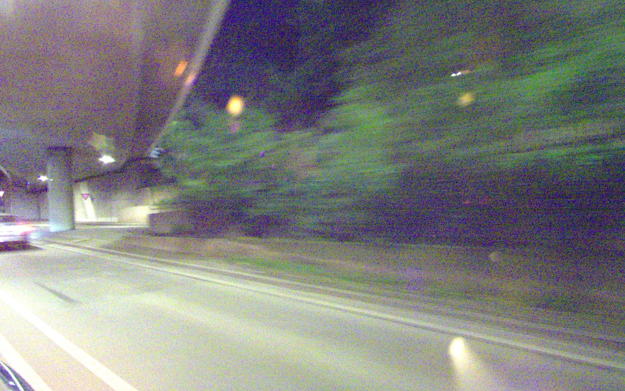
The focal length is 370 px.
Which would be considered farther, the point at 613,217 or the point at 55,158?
the point at 55,158

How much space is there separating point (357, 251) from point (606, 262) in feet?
12.0

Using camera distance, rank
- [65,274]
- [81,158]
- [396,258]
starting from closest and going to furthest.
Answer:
[396,258] → [65,274] → [81,158]

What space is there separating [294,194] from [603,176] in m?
6.10

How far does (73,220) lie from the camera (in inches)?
899

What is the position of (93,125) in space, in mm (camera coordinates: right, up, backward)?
(-10262, 3179, -17263)

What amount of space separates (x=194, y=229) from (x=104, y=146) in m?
12.5

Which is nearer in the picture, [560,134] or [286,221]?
[560,134]

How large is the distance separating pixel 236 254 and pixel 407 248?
4778mm

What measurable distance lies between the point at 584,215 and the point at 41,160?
103ft

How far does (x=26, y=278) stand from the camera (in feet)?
27.4

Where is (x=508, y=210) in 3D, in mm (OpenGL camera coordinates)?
(3105, -226, -5841)

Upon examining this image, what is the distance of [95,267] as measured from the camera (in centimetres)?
1002

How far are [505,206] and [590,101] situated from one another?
223cm

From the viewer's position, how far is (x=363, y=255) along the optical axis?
269 inches

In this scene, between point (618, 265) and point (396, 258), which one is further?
point (396, 258)

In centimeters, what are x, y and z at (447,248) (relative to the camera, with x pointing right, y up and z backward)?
(212, -81, -575)

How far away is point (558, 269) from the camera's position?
15.8ft

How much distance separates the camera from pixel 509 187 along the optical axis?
216 inches

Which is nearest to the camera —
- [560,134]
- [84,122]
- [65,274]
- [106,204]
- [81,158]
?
[560,134]

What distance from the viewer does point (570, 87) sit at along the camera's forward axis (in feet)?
14.6

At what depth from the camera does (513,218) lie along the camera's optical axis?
18.4 ft

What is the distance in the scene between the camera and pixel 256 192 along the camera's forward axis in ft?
35.4
